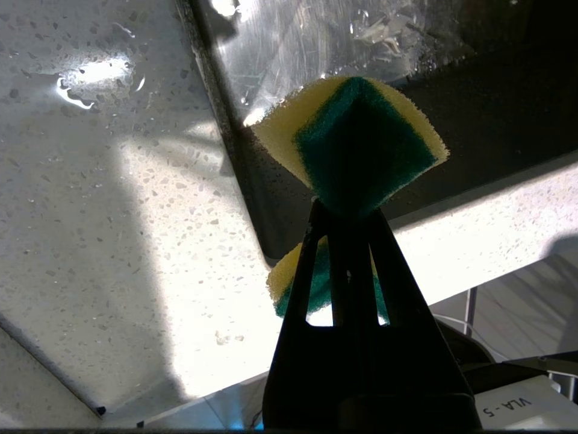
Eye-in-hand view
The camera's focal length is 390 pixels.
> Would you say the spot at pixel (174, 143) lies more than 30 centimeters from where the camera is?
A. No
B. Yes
A
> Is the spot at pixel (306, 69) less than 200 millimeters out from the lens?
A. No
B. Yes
A
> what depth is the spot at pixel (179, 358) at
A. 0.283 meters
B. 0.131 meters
A
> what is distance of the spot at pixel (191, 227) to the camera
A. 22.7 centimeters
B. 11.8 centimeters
A
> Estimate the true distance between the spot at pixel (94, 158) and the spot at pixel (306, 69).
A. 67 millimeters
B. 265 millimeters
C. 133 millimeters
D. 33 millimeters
B
